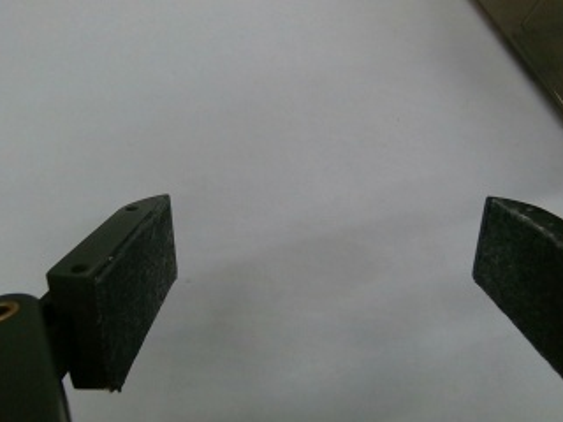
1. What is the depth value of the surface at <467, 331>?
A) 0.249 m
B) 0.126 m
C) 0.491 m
B
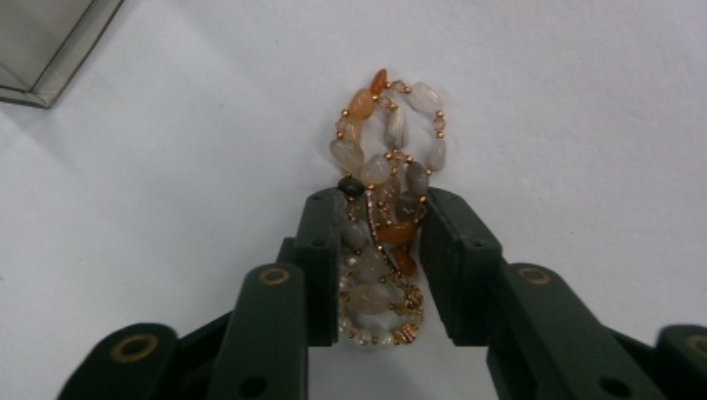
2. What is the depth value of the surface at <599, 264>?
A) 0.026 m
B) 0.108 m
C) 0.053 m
B
